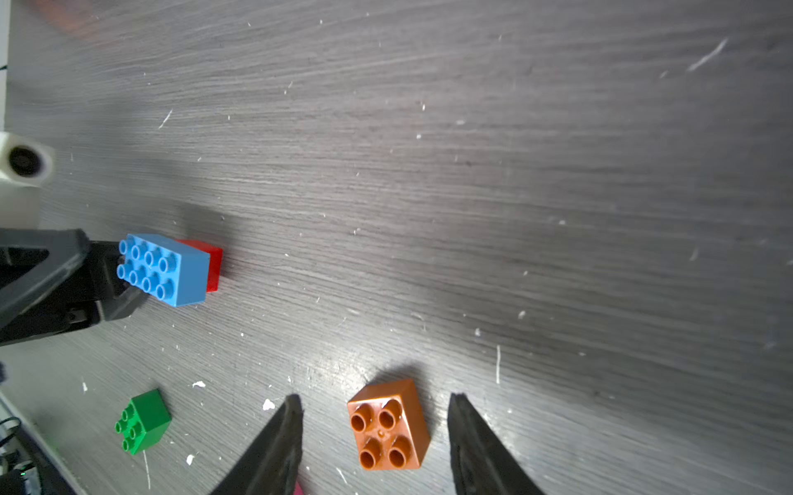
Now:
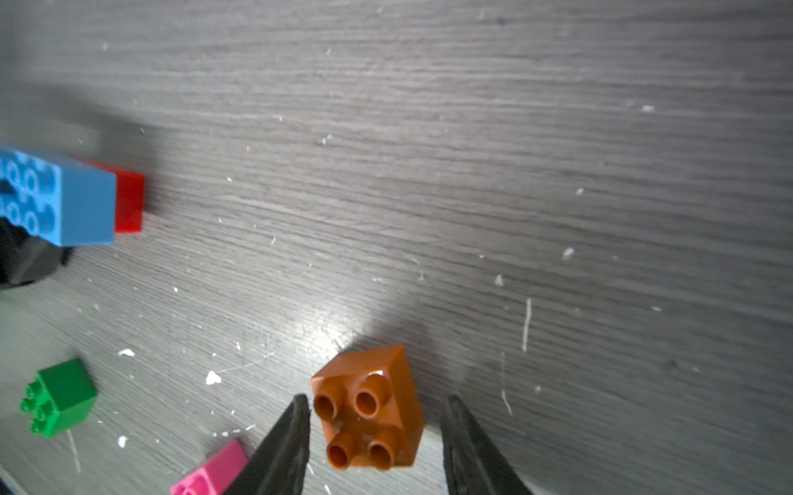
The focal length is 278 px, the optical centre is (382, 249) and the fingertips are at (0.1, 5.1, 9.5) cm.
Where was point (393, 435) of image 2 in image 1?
[405, 444]
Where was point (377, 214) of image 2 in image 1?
[392, 283]
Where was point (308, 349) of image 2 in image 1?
[342, 381]
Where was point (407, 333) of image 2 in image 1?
[415, 370]
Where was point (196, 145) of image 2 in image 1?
[263, 230]
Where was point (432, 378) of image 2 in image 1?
[434, 403]
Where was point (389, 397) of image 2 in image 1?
[402, 416]
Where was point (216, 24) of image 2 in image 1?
[280, 151]
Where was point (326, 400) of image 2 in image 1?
[358, 418]
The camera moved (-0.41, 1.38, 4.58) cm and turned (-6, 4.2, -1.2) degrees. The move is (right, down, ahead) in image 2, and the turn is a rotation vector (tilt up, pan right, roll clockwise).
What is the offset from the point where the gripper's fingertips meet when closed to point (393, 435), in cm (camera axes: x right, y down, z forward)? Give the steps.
In image 1: (405, 444)
Lens distortion: small, but non-square pixels can throw off triangulation
Depth by eye ≈ 9.0 cm
Right of the camera ≈ 0.4 cm
Down from the camera ≈ 5.6 cm
From the fingertips = (right, down, depth) - fingertips = (0.4, 5.6, 9.0) - (0.1, 5.1, 9.5) = (0.3, 0.5, -0.5) cm
Between the fingers? yes
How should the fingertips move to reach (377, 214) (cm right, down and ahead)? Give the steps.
In image 1: (392, 283)
Lens distortion: small, but non-square pixels can throw off triangulation
Depth by eye ≈ 10.5 cm
Right of the camera = (x - centre x) × depth / focal length = (377 - 382) × 10.5 / 278 = -0.2 cm
Down from the camera = (y - centre y) × depth / focal length = (214 - 249) × 10.5 / 278 = -1.3 cm
From the fingertips = (right, down, depth) - fingertips = (-0.2, -1.3, 10.5) - (0.1, 5.1, 9.5) = (-0.3, -6.4, 1.0) cm
Between the fingers? no
